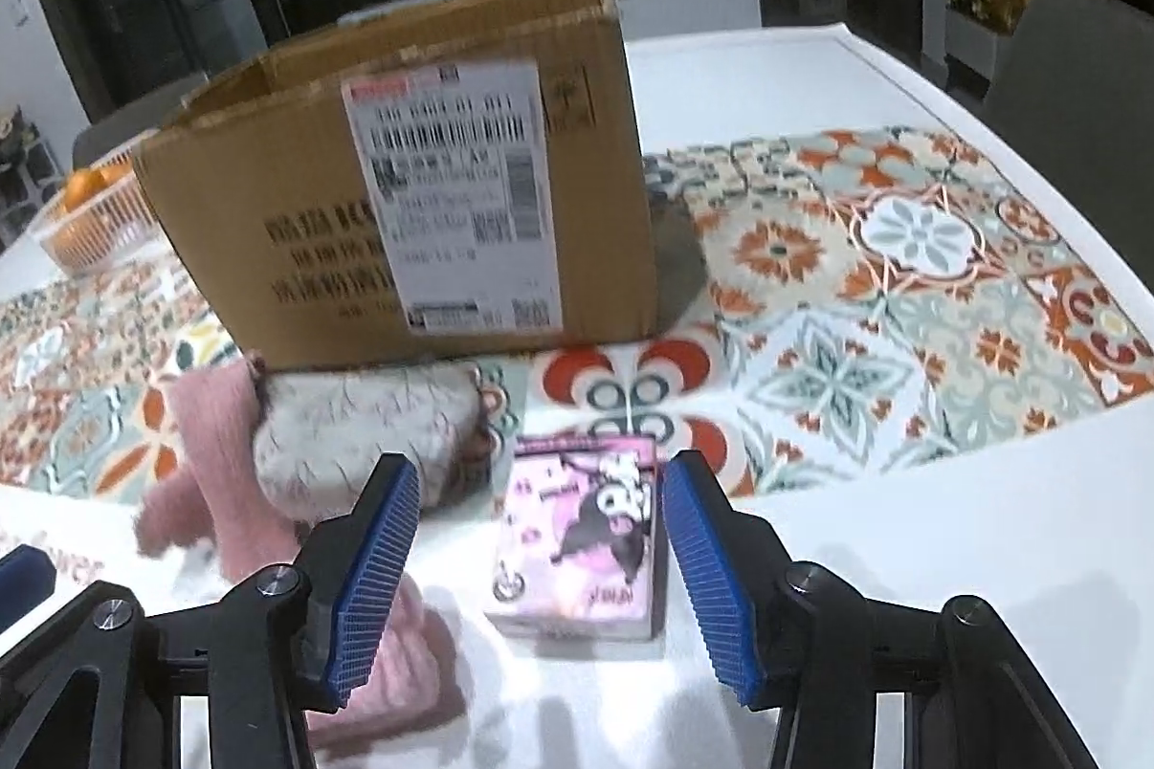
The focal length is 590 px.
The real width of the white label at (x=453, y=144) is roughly 7 centimetres.
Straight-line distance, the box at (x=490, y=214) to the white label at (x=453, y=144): 3 centimetres.
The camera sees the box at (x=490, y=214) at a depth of 23 centimetres.
